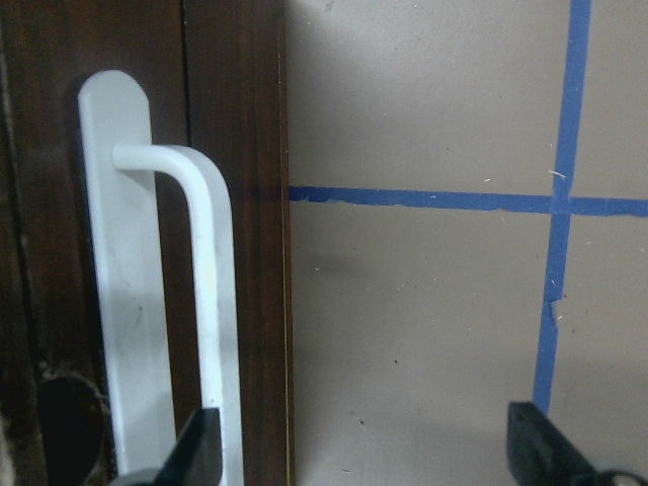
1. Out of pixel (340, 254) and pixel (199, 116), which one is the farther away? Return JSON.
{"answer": "pixel (340, 254)"}
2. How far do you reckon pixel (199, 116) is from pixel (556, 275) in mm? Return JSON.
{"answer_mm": 211}
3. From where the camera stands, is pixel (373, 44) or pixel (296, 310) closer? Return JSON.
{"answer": "pixel (373, 44)"}
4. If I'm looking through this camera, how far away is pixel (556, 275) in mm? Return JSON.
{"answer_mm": 269}
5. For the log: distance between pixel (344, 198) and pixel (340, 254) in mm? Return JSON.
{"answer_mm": 36}
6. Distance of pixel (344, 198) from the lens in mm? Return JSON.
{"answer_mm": 294}
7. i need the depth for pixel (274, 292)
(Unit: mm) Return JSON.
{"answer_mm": 287}
